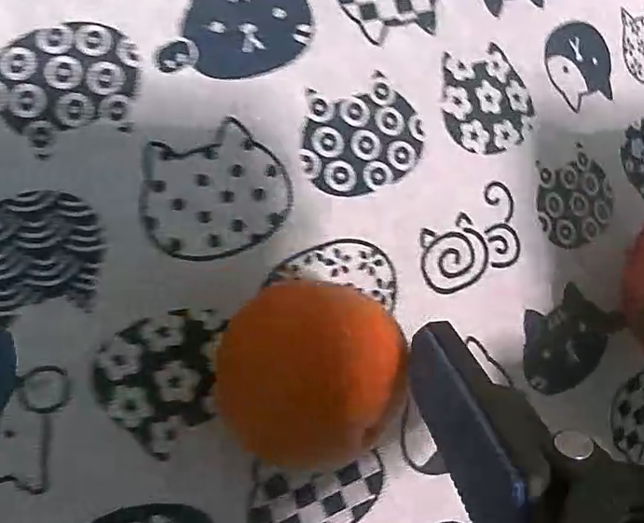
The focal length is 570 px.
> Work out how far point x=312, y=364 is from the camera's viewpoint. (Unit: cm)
12.3
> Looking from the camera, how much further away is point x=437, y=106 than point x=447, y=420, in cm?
7.3
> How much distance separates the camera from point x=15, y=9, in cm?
12.7
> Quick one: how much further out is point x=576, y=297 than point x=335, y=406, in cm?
6.6
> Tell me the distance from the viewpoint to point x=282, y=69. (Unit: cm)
16.1
